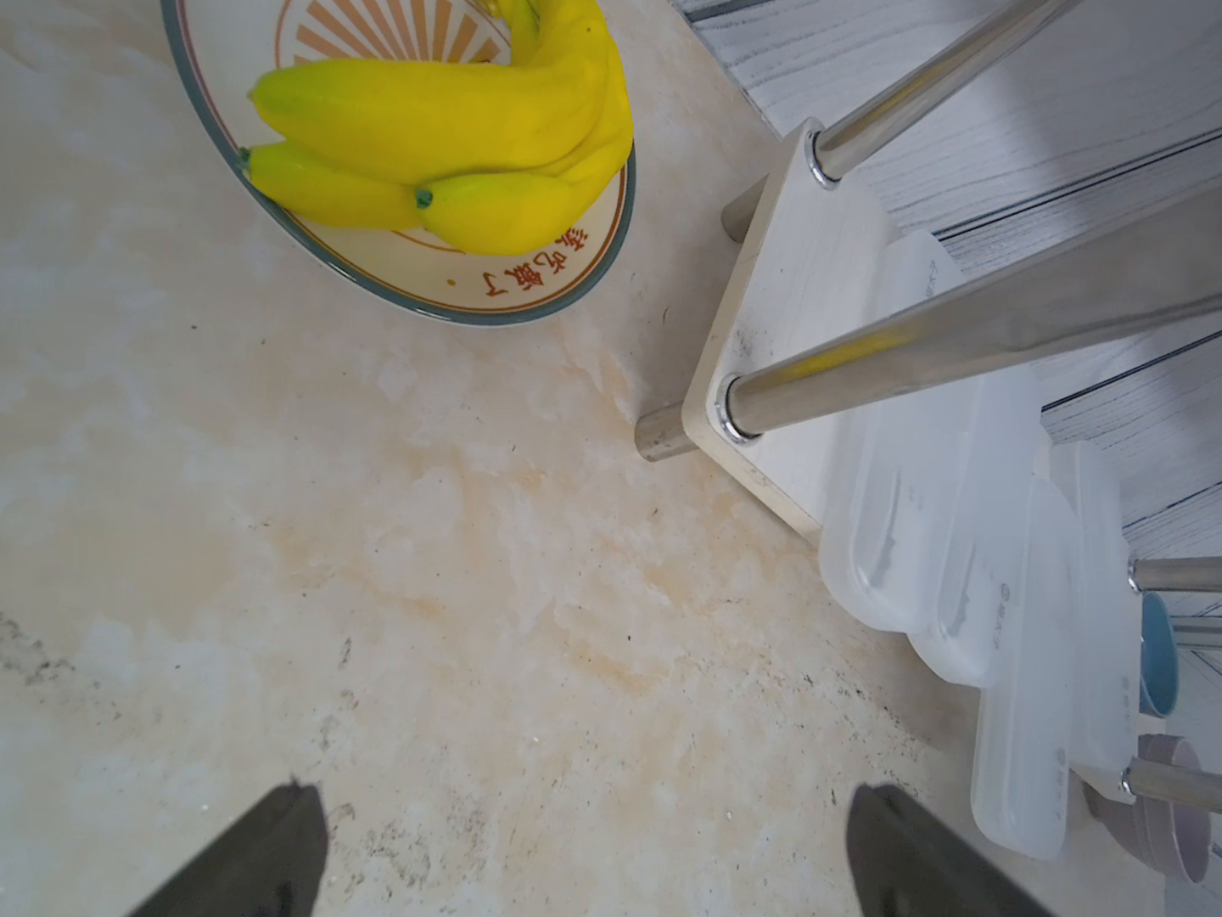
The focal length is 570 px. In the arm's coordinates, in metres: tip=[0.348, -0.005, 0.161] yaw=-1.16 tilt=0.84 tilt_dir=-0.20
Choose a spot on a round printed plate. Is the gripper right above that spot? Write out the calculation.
Round printed plate: at (269, 4)
Spot straight below the gripper: (360, 686)
Gap right in the picture ≈ -0.053 m
Gap up in the picture ≈ 0.240 m
Picture right, in the arm's axes = (cos(yaw), sin(yaw)) = (cos(-1.16), sin(-1.16)) = (0.399, -0.917)
Picture up, in the arm's axes = (-sin(yaw), cos(yaw)) = (0.917, 0.399)
Move = gap right × picture right + gap up × picture up = -0.053 × (0.399, -0.917) + 0.240 × (0.917, 0.399) = (0.199, 0.144) m
Goal = tip + move = (0.348, -0.005) + (0.199, 0.144) = (0.547, 0.139) m
Distance to move = √(0.199² + 0.144²) = 0.246 m
Lined up (within 0.02 m)? 0.246 ≥ 0.02, so no
